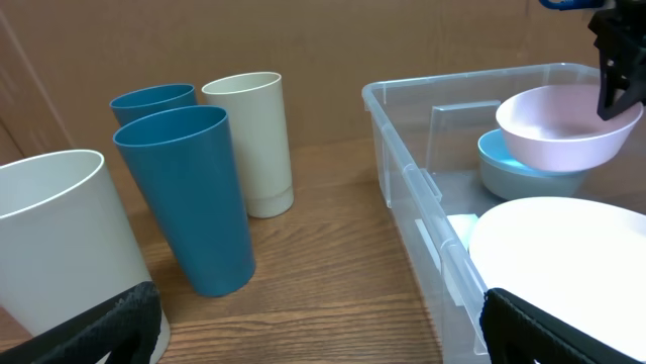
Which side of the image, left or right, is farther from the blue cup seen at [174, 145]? right
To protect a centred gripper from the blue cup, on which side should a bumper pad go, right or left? left
